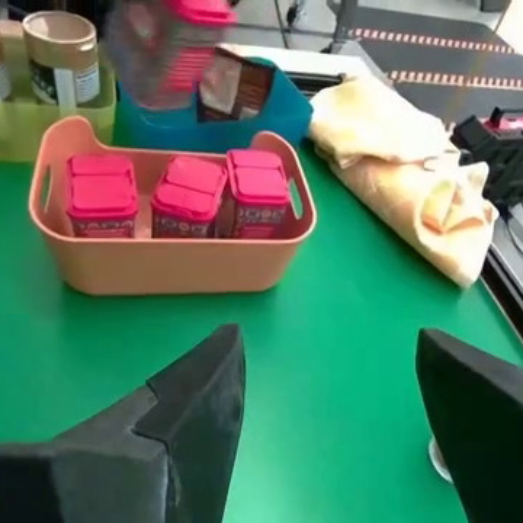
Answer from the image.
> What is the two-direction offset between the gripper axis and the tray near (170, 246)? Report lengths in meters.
0.098 metres to the left / 0.049 metres down.
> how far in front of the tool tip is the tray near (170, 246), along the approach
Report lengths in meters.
0.221 metres.
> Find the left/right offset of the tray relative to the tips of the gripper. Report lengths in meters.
0.098 metres to the left.
